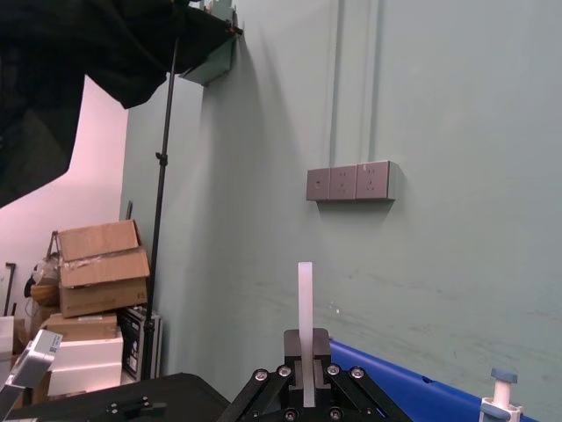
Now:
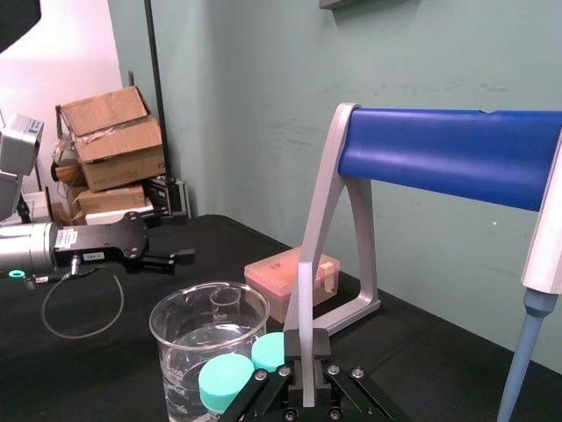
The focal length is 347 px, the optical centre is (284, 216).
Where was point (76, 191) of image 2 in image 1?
[46, 312]
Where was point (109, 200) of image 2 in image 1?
[79, 329]
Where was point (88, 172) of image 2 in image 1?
[64, 296]
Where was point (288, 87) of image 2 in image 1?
[274, 252]
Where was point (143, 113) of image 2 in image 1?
[134, 245]
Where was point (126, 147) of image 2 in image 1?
[111, 276]
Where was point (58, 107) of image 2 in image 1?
[55, 233]
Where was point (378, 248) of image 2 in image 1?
out of view
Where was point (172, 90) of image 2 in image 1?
[166, 228]
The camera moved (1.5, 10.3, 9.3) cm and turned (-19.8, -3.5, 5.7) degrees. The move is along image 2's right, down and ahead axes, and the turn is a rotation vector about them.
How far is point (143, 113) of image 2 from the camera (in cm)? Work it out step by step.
Same point in image 1: (134, 245)
Lens distortion: small
Without the rotation = (134, 245) rotated by (19.8, 3.5, -5.7) degrees = (153, 138)
Disparity in y = 138 - 113 = 25 px
Pixels from centre = 138 - 216 = -78 px
Depth = (focal length × move down - pixels from centre × move ahead) / disparity = (347 × 10.3 - (-78) × 9.3) / 25 = (3574.1 - (-725.4)) / 25 = 4299.5 / 25 = 172.0 cm
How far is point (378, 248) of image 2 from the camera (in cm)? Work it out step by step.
Same point in image 1: out of view, so can't triangulate
Depth ≈ 85.3 cm
